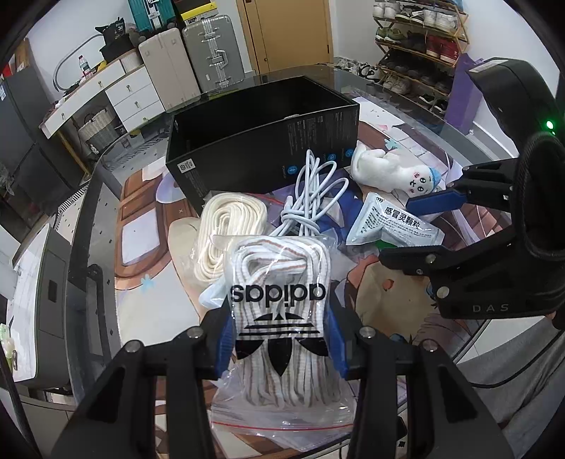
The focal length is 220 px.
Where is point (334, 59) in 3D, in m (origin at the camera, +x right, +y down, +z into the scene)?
(0.587, -1.929, 1.755)

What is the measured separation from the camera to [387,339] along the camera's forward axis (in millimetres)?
70

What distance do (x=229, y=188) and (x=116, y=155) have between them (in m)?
0.492

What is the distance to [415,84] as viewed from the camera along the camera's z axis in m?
1.085

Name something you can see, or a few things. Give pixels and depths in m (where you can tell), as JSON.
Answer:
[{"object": "tangled white charging cable", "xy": [311, 198]}, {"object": "black box", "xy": [261, 141], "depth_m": 0.164}, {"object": "desk", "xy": [106, 226]}, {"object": "cream rope coil", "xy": [226, 226]}]

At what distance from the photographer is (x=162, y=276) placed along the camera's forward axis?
0.580 ft

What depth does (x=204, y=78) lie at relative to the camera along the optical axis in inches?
46.47

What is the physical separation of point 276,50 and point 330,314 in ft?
7.642

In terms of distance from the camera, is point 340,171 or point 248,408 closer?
point 248,408

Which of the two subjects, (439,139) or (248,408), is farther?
(439,139)

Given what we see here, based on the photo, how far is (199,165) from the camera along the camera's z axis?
0.523 feet

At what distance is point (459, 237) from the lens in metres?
0.156

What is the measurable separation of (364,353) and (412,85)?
73.05 inches

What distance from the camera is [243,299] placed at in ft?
0.309

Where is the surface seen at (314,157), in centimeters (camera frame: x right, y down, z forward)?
(2.9, -6.7, 17.9)

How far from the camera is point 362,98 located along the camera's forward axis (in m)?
0.320

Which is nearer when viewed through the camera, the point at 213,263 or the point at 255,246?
the point at 255,246

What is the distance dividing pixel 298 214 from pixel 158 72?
1.610 m
